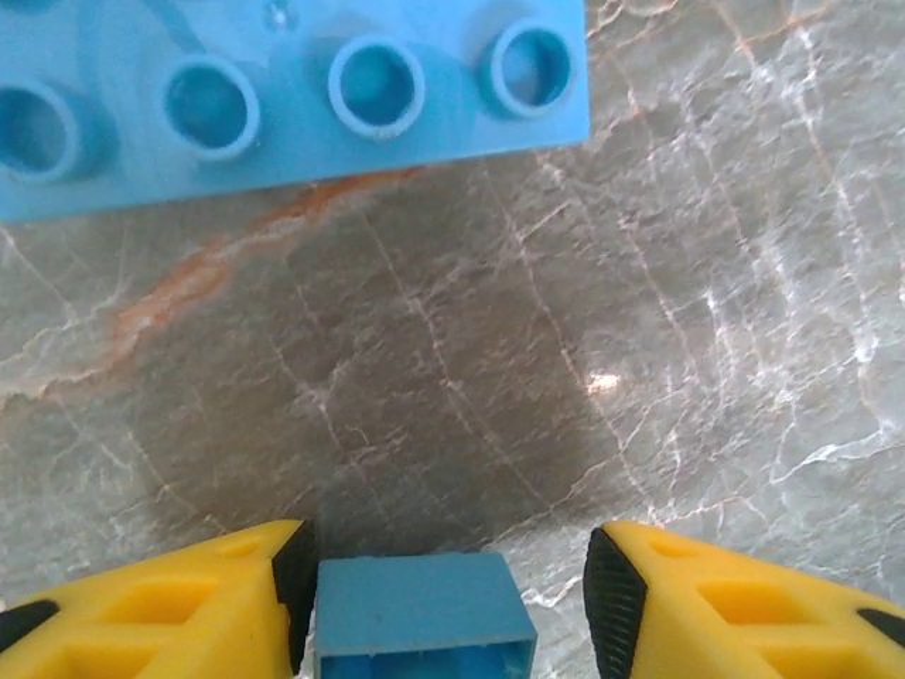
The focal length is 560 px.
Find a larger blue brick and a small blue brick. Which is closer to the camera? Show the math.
Larger blue brick: at (283, 128), depth ≈ 5.7 cm
Small blue brick: at (422, 611), depth ≈ 8.5 cm
Compare the depths: 5.7 < 8.5
Closer: larger blue brick
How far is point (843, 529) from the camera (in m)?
0.12
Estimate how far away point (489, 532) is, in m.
0.10
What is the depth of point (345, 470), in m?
0.09
